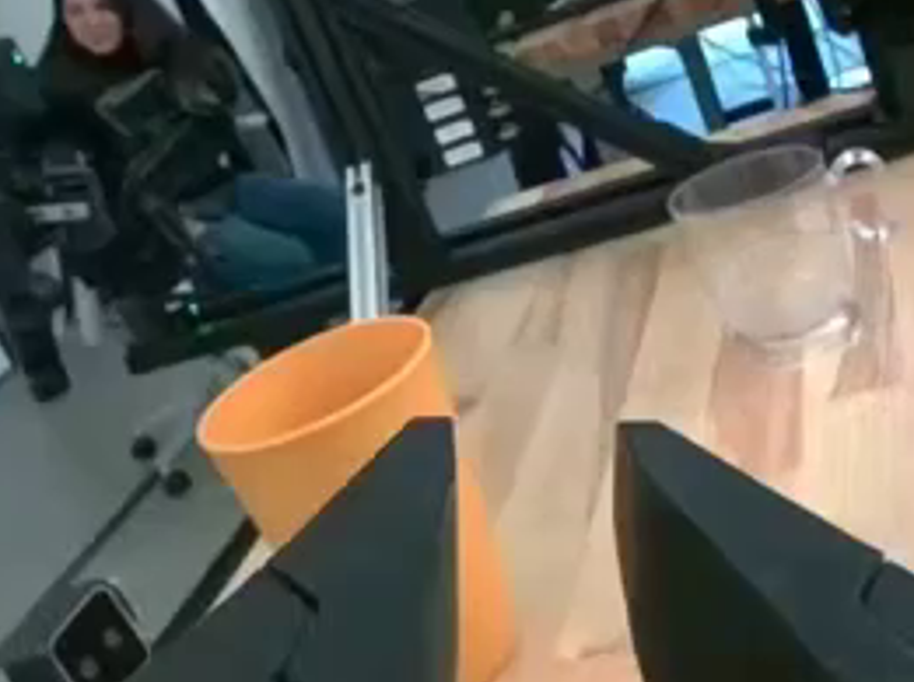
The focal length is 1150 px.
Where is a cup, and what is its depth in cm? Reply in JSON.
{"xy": [758, 211], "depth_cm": 53.0}
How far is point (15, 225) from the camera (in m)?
0.867
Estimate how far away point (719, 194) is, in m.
0.591
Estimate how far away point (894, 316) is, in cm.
53.2
